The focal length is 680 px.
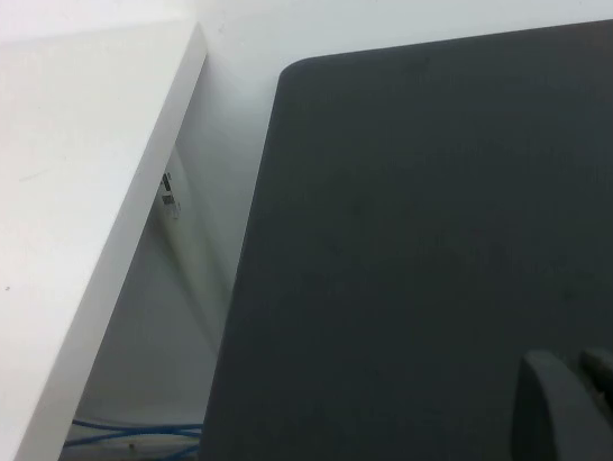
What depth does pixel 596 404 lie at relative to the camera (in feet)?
0.30

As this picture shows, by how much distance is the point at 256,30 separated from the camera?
1.708 feet

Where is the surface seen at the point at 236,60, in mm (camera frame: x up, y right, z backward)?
(134, -55, -539)

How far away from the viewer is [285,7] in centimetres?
50.4

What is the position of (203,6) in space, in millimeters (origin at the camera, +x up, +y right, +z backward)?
(168, -77, -514)

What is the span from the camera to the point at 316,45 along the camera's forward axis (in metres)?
0.52

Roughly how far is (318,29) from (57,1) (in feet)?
0.66

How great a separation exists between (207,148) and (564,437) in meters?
0.53

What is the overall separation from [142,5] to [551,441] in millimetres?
499

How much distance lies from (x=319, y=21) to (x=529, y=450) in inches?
17.52

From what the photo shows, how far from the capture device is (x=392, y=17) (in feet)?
1.63

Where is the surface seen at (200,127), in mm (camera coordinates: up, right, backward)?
(88, -90, -583)

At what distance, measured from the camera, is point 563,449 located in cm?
8.3

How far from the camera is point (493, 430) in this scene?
0.943 feet

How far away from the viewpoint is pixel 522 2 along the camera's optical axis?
18.86 inches

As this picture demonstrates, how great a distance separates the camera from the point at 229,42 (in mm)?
530

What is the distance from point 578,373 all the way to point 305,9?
17.40 inches
